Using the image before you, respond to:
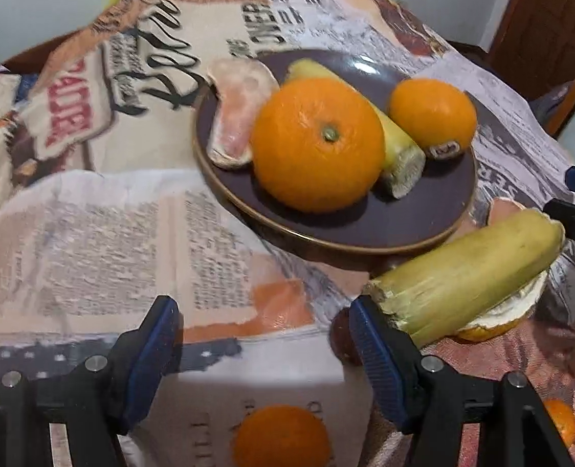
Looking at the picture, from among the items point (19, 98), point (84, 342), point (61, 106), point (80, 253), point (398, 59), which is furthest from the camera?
point (19, 98)

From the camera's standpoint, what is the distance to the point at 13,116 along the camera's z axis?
0.179 meters

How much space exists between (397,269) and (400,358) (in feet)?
0.169

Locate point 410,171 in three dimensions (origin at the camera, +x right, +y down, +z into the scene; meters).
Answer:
(0.071, -0.035, 0.170)

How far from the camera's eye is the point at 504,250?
0.376 feet

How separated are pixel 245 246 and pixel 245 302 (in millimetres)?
28

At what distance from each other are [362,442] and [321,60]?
0.866 ft

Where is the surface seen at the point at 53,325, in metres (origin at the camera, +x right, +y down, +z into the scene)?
(-0.104, 0.043, 0.109)

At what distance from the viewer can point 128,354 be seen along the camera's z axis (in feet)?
0.251

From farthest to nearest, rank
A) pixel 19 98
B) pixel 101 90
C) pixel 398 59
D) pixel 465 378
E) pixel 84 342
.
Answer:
pixel 19 98, pixel 398 59, pixel 101 90, pixel 84 342, pixel 465 378

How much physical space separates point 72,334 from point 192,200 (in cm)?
9.3

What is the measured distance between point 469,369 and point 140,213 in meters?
0.187

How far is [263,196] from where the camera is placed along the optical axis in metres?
0.160

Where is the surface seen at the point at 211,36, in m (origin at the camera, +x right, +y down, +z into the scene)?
(-0.086, -0.229, 0.306)

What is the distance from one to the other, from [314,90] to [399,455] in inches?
6.50

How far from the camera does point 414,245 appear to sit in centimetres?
14.9

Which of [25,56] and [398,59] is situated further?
[25,56]

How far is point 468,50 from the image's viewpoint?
67.95 inches

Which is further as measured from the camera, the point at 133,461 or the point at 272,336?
the point at 272,336

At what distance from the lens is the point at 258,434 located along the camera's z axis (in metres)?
0.090

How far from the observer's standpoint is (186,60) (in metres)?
0.270

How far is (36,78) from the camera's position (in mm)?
532

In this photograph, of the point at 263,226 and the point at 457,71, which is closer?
the point at 263,226
